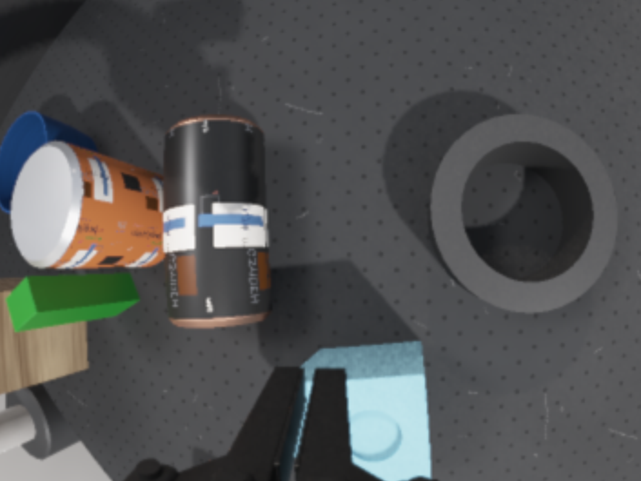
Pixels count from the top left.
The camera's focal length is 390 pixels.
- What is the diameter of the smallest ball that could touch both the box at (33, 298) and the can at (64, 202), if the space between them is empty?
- Approx. 0.9 cm.
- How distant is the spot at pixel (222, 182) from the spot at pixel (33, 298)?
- Approx. 13.7 cm.
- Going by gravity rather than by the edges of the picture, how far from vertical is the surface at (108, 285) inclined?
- Approx. 0 degrees.
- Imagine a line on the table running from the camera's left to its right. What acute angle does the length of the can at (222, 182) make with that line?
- Approx. 86 degrees.
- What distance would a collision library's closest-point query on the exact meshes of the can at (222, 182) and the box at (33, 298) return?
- Approx. 5.9 cm.
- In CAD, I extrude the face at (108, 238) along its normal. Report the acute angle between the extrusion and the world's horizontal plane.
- Approx. 0 degrees.
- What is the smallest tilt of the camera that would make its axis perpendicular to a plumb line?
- Approx. 76 degrees.
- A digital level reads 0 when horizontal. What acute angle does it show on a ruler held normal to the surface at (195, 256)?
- Approx. 83 degrees.
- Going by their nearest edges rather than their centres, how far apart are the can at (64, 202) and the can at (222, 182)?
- Approx. 1.1 cm.
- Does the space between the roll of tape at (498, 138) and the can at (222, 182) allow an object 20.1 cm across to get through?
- No.
